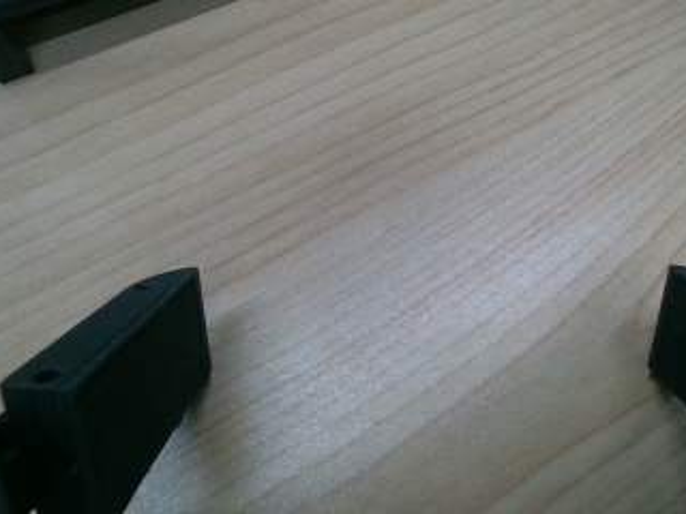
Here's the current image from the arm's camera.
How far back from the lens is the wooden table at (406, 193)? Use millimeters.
103 mm

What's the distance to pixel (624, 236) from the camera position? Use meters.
0.094 m

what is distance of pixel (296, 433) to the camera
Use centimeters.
8.1 cm

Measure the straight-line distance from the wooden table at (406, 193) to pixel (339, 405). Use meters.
0.047 m

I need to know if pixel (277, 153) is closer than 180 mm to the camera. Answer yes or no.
yes

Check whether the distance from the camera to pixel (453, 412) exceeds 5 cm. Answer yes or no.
yes

